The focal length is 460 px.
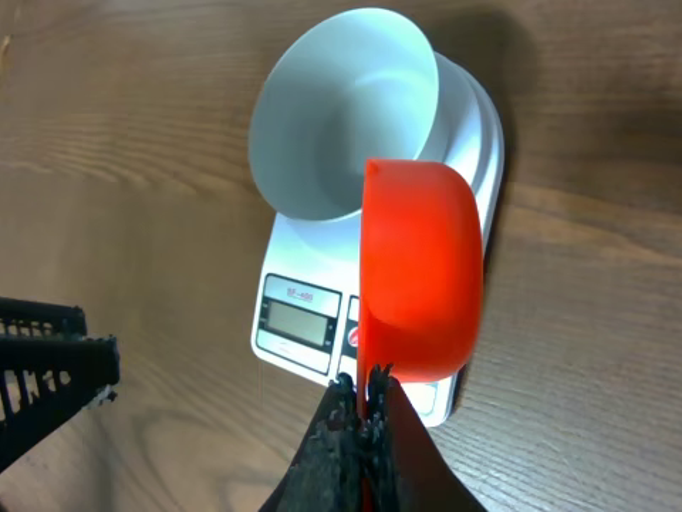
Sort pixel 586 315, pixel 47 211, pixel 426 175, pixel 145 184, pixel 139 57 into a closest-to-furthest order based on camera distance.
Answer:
pixel 426 175 → pixel 586 315 → pixel 145 184 → pixel 139 57 → pixel 47 211

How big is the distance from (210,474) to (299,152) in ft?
0.83

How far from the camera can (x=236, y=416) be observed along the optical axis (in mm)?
355

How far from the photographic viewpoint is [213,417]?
0.37 metres

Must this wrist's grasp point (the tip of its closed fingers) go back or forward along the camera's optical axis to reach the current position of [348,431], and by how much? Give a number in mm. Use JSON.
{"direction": "back", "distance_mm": 20}

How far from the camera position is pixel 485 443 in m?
0.25

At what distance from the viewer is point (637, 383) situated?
0.22m

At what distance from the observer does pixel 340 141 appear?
0.29 m

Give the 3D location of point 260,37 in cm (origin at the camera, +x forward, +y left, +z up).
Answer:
(41.7, 7.2, 19.8)

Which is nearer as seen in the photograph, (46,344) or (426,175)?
(426,175)

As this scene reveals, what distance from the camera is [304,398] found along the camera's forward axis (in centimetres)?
32.4

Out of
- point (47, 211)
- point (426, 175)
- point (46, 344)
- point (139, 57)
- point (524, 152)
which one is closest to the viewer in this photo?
point (426, 175)

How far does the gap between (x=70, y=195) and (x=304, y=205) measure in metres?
0.42

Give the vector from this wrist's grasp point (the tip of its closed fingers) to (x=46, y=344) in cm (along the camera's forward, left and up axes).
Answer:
(5.7, 9.8, 0.5)

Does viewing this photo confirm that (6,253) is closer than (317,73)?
No

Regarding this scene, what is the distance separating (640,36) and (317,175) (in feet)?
0.65

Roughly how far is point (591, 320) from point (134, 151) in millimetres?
463

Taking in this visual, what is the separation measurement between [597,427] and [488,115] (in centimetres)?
17.3

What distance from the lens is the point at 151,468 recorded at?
15.60 inches

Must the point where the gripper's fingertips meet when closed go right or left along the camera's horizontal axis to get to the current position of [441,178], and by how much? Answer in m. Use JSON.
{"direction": "right", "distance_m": 0.023}

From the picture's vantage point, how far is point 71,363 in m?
0.16

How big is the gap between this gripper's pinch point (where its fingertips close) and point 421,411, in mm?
179

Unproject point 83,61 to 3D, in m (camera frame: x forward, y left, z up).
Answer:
(0.605, 0.337, 0.254)

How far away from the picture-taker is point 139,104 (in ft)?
1.67

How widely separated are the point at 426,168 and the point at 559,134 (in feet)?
0.60

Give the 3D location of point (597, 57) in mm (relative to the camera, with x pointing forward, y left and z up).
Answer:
(255, -145, 112)

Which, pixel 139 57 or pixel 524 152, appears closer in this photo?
pixel 524 152
